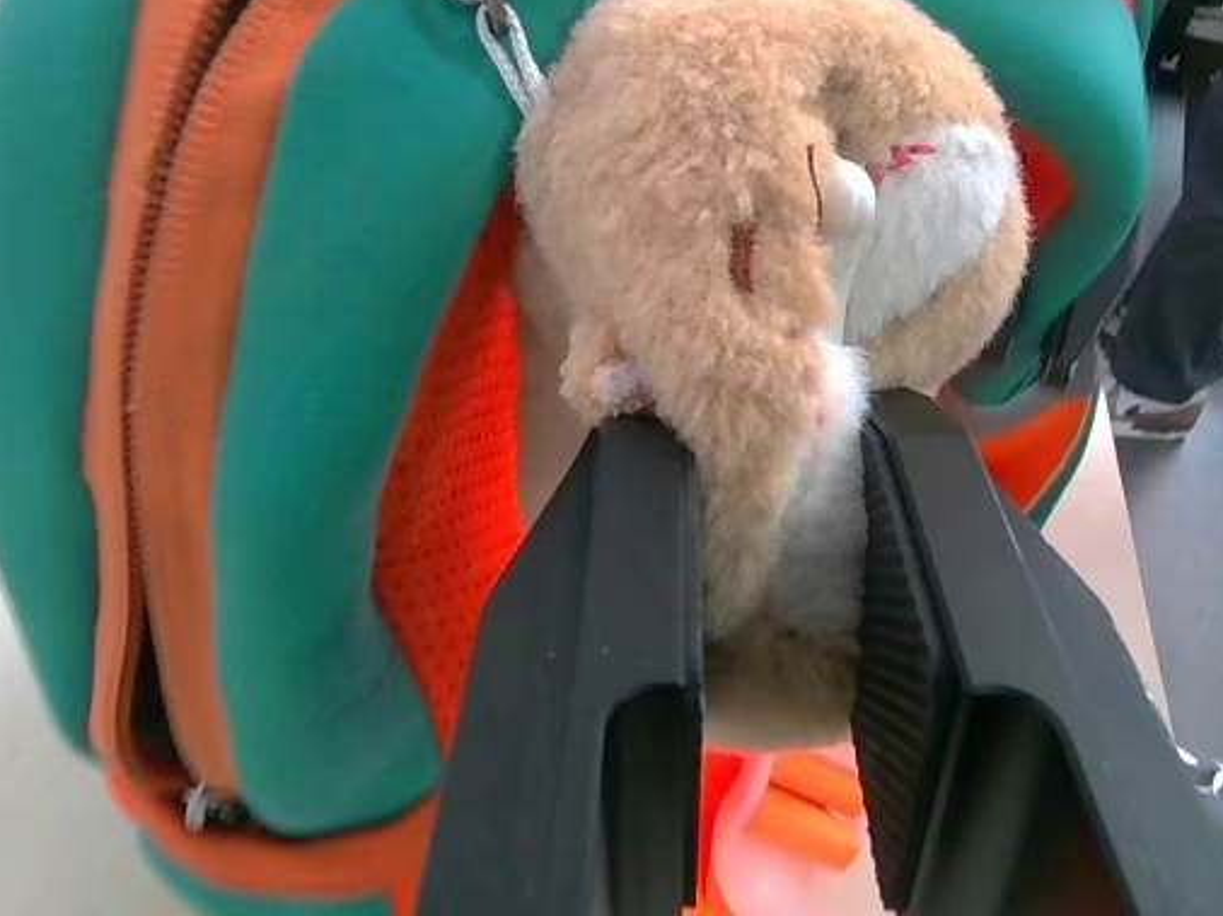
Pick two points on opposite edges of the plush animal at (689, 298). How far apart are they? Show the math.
Actual size ~ 4.1 cm
Opposite edges: (528, 235), (928, 393)
Apparent size = sqrt((928 - 528)**2 + (393 - 235)**2) = 430 px
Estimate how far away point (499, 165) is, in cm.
9.0
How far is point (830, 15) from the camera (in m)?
0.084
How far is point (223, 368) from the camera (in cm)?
8.7
